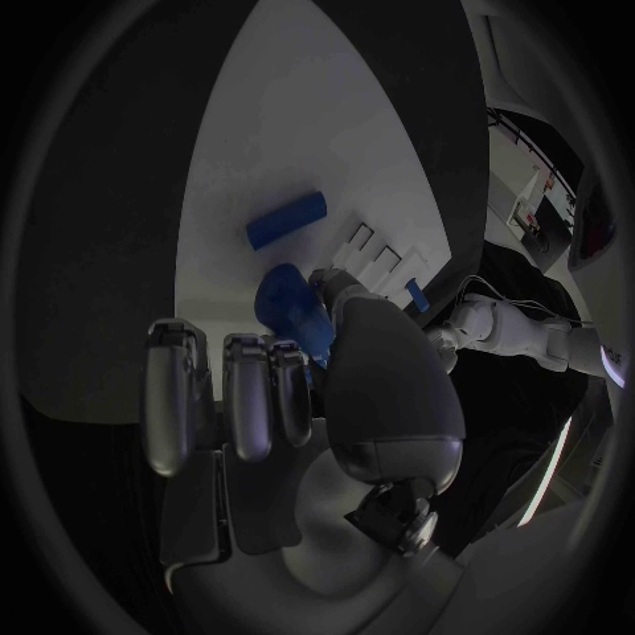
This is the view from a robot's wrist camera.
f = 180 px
From the camera, how far is the blue cylinder? Reply in plain English.
0.102 meters or so.
How much does the blue cylinder measure along its longest side? Reply in plain English.
Probably 0.052 meters.
